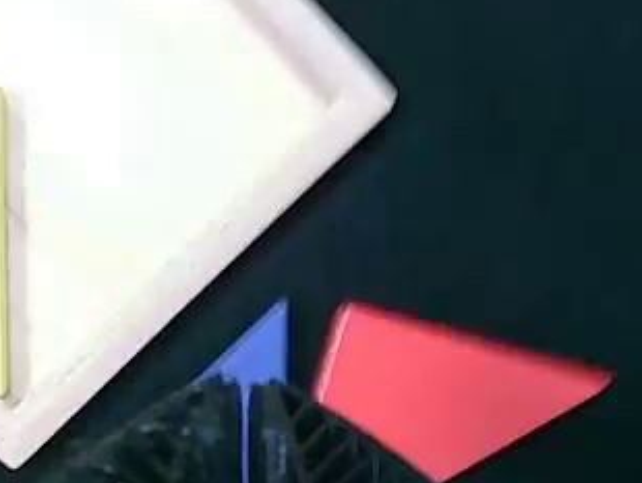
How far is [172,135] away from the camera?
0.215 meters

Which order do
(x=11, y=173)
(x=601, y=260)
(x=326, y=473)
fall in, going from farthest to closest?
1. (x=601, y=260)
2. (x=11, y=173)
3. (x=326, y=473)

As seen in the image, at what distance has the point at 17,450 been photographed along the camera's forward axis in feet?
0.692

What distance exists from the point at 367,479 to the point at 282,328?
0.113 m

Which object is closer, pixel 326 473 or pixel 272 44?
pixel 326 473

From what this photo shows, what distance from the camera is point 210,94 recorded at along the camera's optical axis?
0.710 ft

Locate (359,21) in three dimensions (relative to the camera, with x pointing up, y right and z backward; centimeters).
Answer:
(5.2, 0.9, -22.5)

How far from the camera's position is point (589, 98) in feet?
0.778

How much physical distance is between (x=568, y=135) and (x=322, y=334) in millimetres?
79

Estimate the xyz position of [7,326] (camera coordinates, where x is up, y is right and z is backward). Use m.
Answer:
(-0.019, -0.070, -0.210)

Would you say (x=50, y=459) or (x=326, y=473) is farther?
(x=50, y=459)

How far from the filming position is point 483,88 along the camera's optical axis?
23.2 cm

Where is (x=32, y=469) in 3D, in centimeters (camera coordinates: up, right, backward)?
(-5.3, -6.7, -21.5)

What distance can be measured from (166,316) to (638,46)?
13.5 cm

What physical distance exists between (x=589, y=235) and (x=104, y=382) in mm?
124

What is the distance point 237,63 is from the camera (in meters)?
0.217

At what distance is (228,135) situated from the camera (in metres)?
0.217

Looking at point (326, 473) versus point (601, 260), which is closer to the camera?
point (326, 473)

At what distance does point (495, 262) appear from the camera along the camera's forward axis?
0.234m

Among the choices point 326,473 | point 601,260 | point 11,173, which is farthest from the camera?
point 601,260

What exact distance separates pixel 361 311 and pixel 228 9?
7.7 cm

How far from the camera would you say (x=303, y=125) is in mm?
221

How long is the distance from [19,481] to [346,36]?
12.9 centimetres
